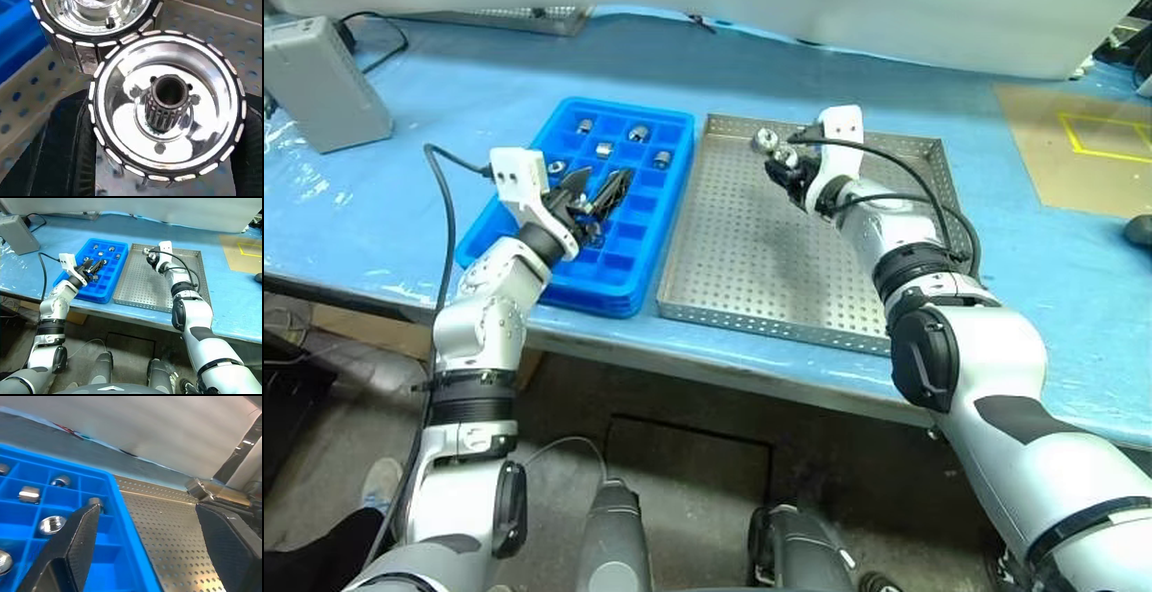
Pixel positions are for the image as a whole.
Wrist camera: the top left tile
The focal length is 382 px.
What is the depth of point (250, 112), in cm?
8.2
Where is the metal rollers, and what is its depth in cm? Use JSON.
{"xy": [167, 105], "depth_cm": 7.6}
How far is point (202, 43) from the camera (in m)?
0.088
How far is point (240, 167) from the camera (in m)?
0.088
